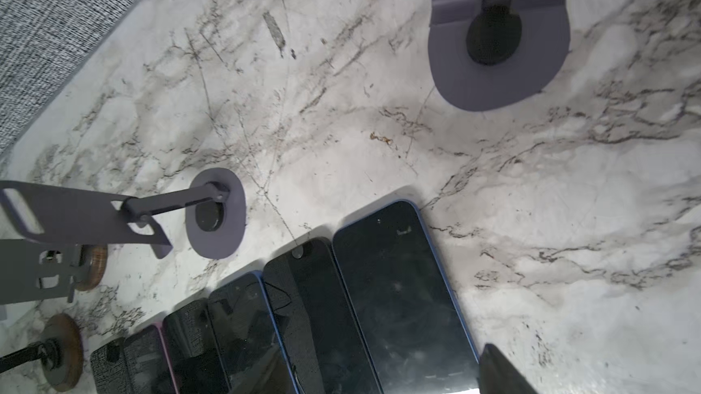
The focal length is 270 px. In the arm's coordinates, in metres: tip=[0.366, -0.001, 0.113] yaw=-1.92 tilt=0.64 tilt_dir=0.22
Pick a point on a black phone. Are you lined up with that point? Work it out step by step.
Black phone: at (418, 341)
Spot straight below the gripper: (426, 298)
Offset right in the image: about -0.006 m
Offset up in the image: about -0.028 m
Image right, in the arm's axes = (cos(yaw), sin(yaw)) = (cos(-1.92), sin(-1.92)) = (-0.342, -0.940)
Image up, in the arm's axes = (-sin(yaw), cos(yaw)) = (0.940, -0.342)
Move = offset right * image right + offset up * image up = -0.006 * (-0.342, -0.940) + (-0.028) * (0.940, -0.342) = (-0.024, 0.015) m
New position = tip + move = (0.366, -0.001) + (-0.024, 0.015) = (0.342, 0.014) m
Length of the move = sqrt((-0.024)^2 + 0.015^2) = 0.028 m
Lined up (within 0.02 m)? 0.028 >= 0.02, so no
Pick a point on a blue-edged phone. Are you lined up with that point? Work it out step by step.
Blue-edged phone: at (247, 330)
Spot straight below the gripper: (426, 298)
Offset right in the image: about -0.155 m
Offset up in the image: about -0.041 m
Image right, in the arm's axes = (cos(yaw), sin(yaw)) = (cos(-1.92), sin(-1.92)) = (-0.342, -0.940)
Image up, in the arm's axes = (-sin(yaw), cos(yaw)) = (0.940, -0.342)
Move = offset right * image right + offset up * image up = -0.155 * (-0.342, -0.940) + (-0.041) * (0.940, -0.342) = (0.014, 0.160) m
New position = tip + move = (0.366, -0.001) + (0.014, 0.160) = (0.380, 0.159) m
Length of the move = sqrt(0.014^2 + 0.160^2) = 0.161 m
Lined up (within 0.02 m)? 0.161 >= 0.02, so no
